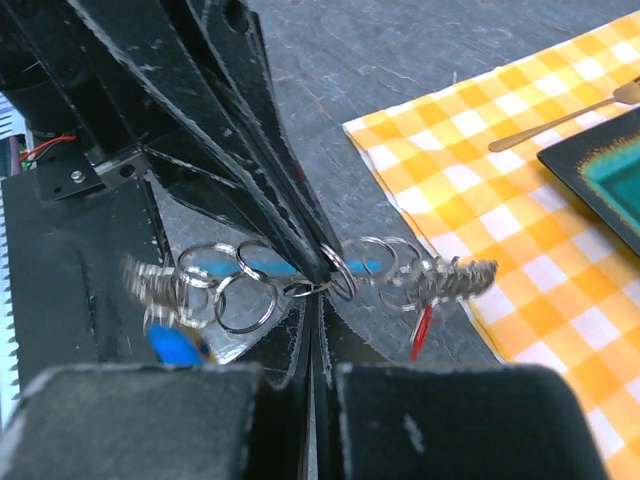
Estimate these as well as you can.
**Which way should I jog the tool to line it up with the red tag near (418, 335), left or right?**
right

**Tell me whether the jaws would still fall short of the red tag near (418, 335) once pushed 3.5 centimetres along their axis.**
Yes.

